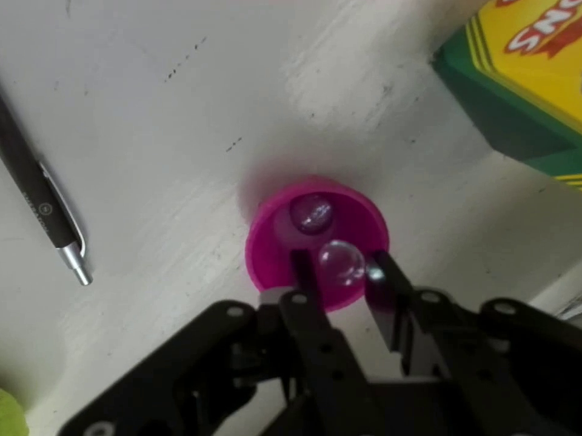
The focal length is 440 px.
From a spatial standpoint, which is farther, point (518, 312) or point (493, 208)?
point (493, 208)

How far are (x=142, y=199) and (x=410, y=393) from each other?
0.476ft

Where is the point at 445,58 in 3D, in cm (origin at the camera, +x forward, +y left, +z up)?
(18.3, -6.1, 6.4)

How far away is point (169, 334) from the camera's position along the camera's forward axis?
230mm

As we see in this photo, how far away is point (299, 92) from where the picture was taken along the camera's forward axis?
7.48 inches

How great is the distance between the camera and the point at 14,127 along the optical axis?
17.2 centimetres

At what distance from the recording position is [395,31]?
7.34 inches

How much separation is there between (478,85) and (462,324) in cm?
9.6

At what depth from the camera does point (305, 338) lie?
10.2cm

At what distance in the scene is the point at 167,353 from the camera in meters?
0.101

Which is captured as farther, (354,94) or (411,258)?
(411,258)

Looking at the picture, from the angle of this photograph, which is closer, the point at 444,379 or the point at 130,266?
the point at 444,379

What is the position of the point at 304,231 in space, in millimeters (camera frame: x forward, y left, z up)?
(211, -6, -6)

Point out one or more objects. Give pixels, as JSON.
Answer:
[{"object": "clear shiny marble", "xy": [342, 267]}]

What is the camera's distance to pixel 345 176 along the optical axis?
20.9 centimetres

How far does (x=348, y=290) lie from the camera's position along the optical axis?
0.602 ft

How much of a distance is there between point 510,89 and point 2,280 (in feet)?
0.739

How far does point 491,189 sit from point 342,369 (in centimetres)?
16.5
